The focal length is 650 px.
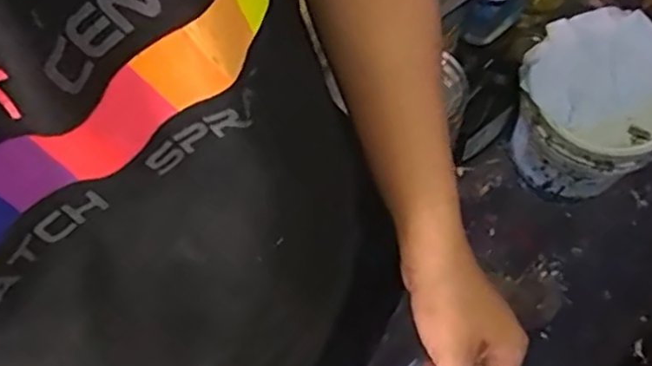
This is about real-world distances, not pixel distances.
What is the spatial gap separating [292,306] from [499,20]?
103.2 cm

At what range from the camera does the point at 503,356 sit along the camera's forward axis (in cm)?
40.7

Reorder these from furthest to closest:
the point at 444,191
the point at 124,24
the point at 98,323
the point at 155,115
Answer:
the point at 444,191
the point at 98,323
the point at 155,115
the point at 124,24

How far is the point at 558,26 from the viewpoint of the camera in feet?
3.770

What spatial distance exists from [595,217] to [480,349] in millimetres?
1076

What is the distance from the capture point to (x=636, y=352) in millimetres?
1179

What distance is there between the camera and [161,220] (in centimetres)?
25.3

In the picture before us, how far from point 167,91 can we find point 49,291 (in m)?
0.086

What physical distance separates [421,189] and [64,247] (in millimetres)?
216

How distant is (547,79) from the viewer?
112.2cm

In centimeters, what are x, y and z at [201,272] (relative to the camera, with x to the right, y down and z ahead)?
(-5.0, 3.7, 27.3)

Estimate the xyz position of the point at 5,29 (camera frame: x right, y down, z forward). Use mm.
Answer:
(-80, -39, 176)

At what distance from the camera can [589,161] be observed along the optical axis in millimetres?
1097

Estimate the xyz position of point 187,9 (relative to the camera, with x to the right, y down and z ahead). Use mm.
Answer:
(-41, -53, 204)

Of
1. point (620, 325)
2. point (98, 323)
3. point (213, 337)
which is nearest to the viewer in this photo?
point (98, 323)

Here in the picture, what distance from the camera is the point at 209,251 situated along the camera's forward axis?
269 mm

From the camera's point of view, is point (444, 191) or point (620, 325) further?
point (620, 325)

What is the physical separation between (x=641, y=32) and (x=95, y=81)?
3.807 feet

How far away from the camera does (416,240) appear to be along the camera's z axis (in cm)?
40.8

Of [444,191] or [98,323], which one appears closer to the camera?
[98,323]

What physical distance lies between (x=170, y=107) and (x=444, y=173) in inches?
8.36

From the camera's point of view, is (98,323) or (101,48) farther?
(98,323)

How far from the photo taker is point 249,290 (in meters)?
0.293
